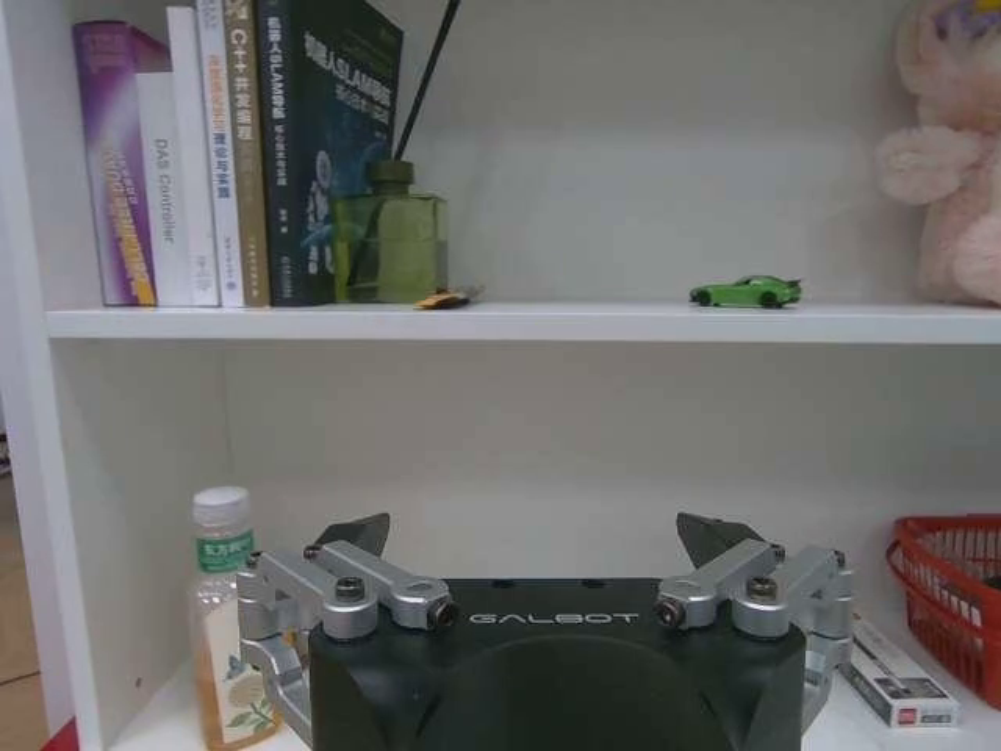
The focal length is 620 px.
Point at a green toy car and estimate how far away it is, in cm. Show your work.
Position in the image: (746, 291)
Endpoints: (690, 292), (801, 292)
Apparent size = 801 - 690 = 111 px
Actual size ≈ 8.1 cm
Depth = focal length * actual size / apparent size = 620 * 8.1 / 111 = 45.2 cm
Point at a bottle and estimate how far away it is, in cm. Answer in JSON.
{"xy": [227, 628], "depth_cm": 45.9}
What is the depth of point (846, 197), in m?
0.611
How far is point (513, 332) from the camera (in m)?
0.405
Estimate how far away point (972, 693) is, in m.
0.552
